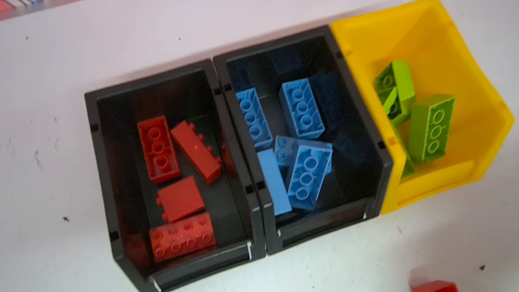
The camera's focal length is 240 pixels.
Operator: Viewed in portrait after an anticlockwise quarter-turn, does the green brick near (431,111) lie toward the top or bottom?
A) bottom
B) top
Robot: B
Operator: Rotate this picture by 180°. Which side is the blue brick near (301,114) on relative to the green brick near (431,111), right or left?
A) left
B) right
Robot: B
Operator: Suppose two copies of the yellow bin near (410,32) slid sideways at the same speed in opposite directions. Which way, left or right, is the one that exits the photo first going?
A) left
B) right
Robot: B
